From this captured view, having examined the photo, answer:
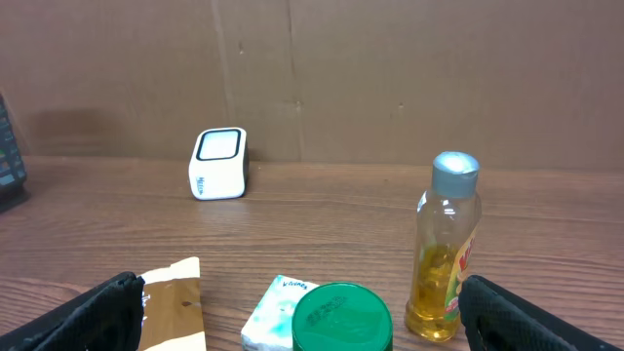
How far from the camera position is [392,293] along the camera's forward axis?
1.076 ft

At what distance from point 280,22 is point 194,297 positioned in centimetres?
47.2

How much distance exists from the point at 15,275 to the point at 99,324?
456 millimetres

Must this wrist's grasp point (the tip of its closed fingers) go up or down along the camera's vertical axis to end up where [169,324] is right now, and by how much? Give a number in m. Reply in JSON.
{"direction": "down", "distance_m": 0.076}

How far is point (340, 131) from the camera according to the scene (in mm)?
613

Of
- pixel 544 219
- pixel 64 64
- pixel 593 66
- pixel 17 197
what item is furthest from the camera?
pixel 64 64

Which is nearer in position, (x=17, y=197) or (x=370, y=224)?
(x=370, y=224)

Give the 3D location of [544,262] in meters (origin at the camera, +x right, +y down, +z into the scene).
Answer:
(0.265, 0.100, 0.353)

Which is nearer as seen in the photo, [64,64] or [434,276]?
[434,276]

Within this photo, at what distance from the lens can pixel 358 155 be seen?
625mm

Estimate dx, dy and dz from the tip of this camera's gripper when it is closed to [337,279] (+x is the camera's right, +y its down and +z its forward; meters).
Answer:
(0.032, 0.082, 0.257)

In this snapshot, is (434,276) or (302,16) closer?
(434,276)

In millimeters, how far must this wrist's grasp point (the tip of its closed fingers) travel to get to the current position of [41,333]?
62

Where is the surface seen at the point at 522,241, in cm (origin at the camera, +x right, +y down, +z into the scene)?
(26.4, 8.4, 38.9)

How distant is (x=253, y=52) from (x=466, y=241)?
1.633 ft

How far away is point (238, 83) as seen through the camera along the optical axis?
0.62 m

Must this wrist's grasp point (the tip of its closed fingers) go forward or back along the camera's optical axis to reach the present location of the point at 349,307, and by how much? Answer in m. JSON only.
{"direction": "forward", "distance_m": 0.120}

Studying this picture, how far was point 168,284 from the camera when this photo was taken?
27.1cm

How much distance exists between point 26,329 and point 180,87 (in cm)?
65.6

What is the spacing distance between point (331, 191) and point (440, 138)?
0.23m

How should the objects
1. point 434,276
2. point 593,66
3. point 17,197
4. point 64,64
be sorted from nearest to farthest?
1. point 434,276
2. point 593,66
3. point 17,197
4. point 64,64

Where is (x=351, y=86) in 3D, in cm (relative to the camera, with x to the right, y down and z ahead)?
(7.7, -15.9, 57.3)

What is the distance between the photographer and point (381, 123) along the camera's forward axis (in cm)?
58.9

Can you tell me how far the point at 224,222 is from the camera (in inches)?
18.45

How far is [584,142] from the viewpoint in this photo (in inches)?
20.72

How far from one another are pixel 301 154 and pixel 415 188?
0.24 m

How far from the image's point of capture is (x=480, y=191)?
50.2 cm
